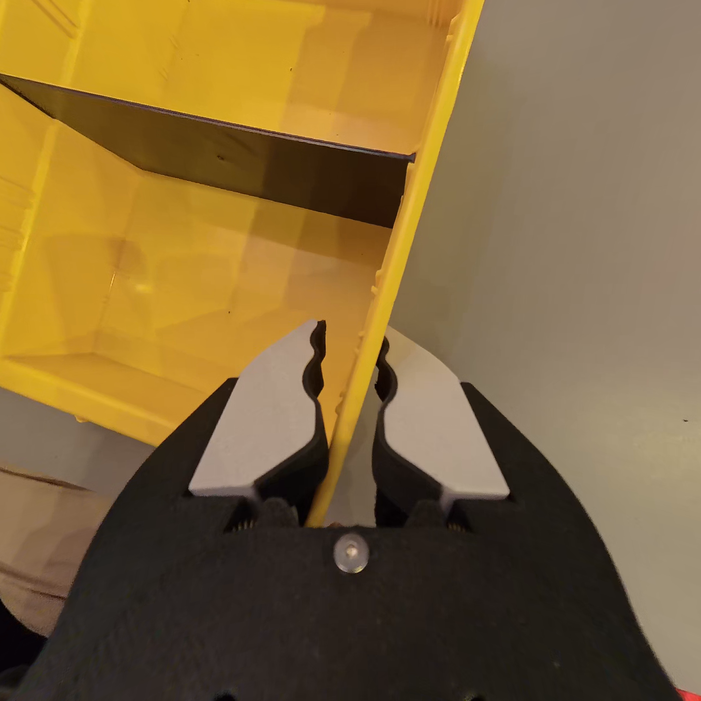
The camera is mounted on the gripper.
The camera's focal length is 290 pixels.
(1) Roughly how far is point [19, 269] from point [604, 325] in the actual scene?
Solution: 326 mm
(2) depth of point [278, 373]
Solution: 95 mm
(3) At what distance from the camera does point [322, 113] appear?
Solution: 185 mm
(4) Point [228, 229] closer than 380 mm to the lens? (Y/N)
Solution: Y
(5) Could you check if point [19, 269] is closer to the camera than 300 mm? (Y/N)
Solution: Y
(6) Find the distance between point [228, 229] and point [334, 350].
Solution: 107 mm
